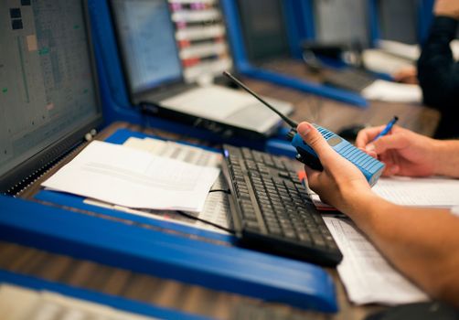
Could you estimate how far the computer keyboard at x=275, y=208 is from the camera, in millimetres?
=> Looks like 901 millimetres.
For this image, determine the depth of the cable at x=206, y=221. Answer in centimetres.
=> 89.1 centimetres.
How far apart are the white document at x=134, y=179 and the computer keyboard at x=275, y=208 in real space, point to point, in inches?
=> roughly 9.3 inches
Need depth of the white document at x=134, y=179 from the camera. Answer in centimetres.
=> It's about 93.2 centimetres away.
